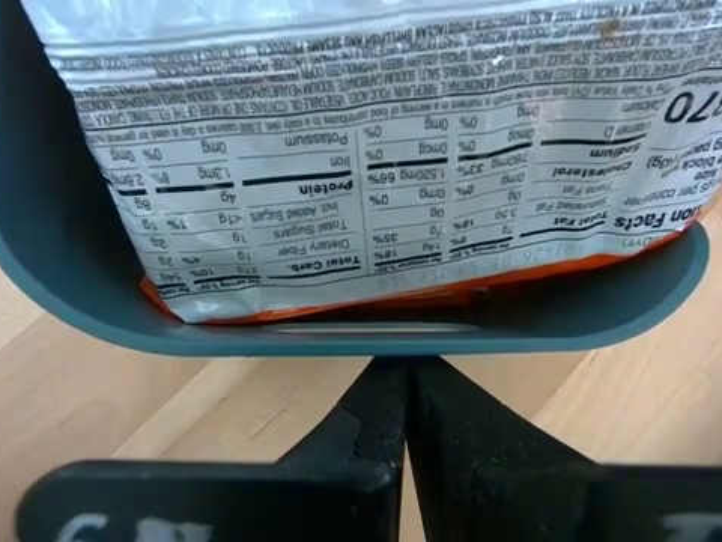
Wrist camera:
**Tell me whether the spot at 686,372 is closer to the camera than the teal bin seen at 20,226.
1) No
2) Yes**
1

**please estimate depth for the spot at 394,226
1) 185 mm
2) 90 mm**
2

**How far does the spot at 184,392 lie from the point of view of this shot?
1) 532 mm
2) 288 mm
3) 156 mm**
3

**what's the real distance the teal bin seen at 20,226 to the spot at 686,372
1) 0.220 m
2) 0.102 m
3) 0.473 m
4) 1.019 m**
1

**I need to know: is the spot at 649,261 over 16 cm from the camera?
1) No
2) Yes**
1

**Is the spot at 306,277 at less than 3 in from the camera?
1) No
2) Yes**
1

